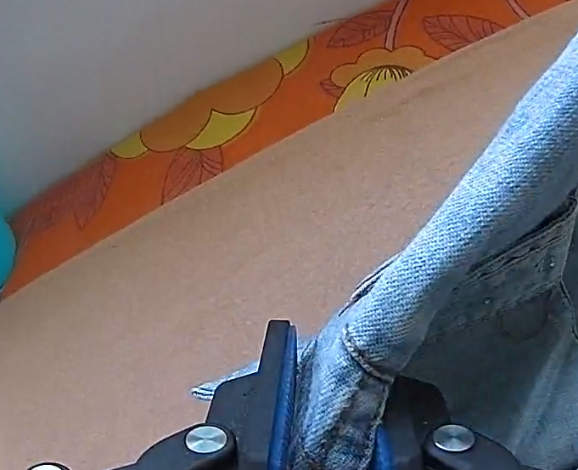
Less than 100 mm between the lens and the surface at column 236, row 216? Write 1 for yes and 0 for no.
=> 0
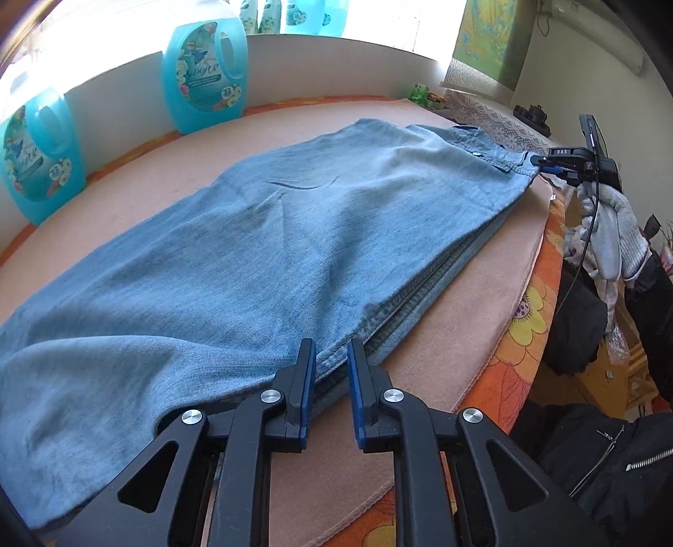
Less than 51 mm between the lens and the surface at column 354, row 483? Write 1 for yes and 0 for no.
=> 0
